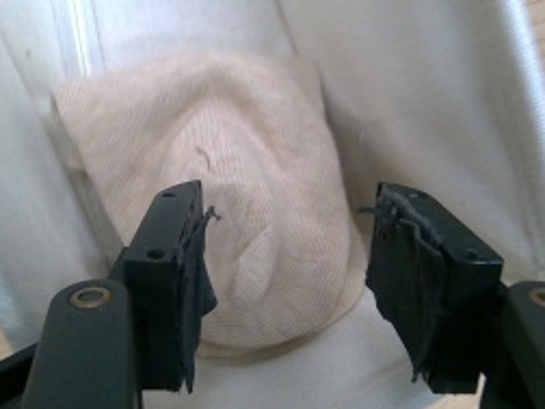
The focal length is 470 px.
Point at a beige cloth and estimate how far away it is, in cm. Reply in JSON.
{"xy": [208, 117], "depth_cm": 13.5}
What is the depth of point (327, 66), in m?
0.153
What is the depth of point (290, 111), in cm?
14.1
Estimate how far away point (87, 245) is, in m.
0.158
